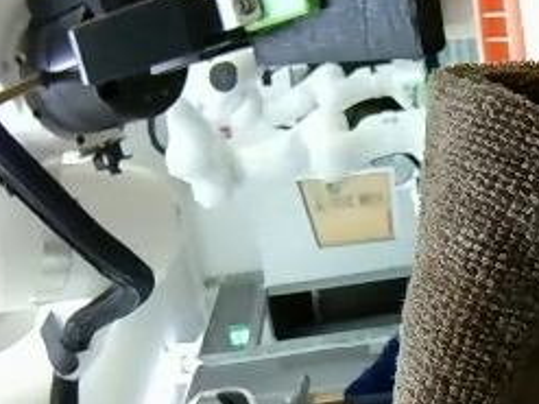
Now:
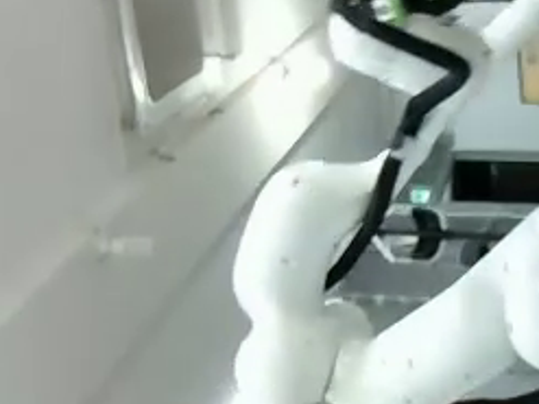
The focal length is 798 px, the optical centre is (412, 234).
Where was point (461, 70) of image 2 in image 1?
moved
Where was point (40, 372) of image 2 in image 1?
out of view
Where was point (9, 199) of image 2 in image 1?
out of view
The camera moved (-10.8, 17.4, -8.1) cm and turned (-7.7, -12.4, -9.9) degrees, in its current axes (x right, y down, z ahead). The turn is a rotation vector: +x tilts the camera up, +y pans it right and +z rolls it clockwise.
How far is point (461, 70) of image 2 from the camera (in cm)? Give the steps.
Same point in image 1: it moved, so can't triangulate
Depth ~ 79.9 cm
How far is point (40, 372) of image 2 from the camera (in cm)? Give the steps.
Same point in image 1: out of view, so can't triangulate
Depth ~ 223.8 cm
